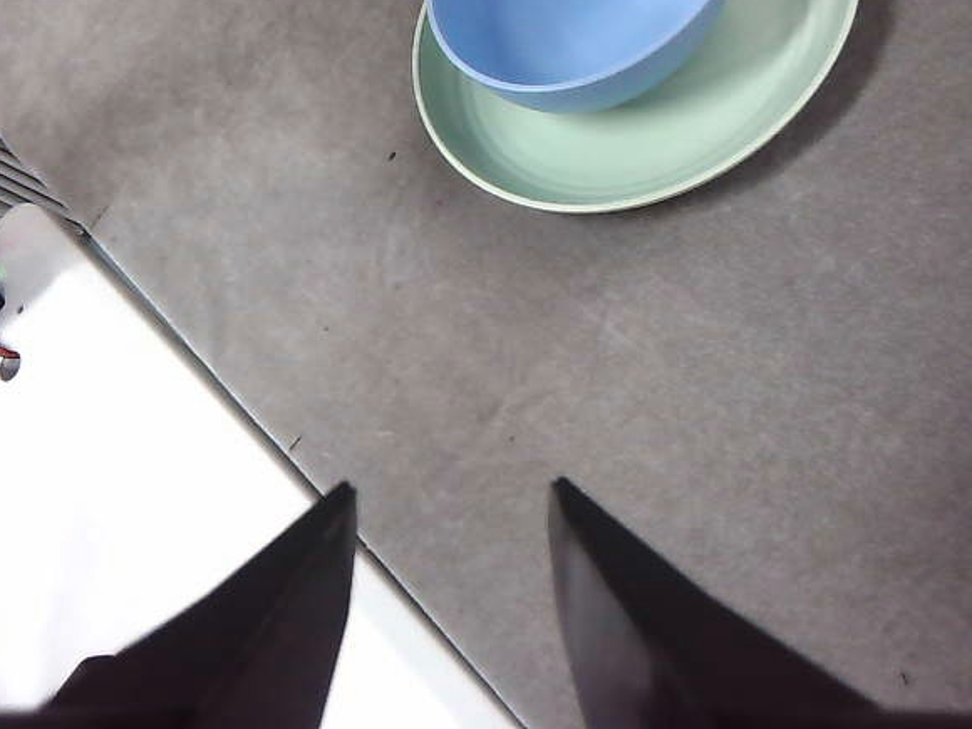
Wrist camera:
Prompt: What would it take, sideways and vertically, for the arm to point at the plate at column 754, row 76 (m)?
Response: You'd go 0.128 meters to the right and 0.054 meters up.

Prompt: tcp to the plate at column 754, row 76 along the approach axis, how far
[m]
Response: 0.232 meters along the approach axis.

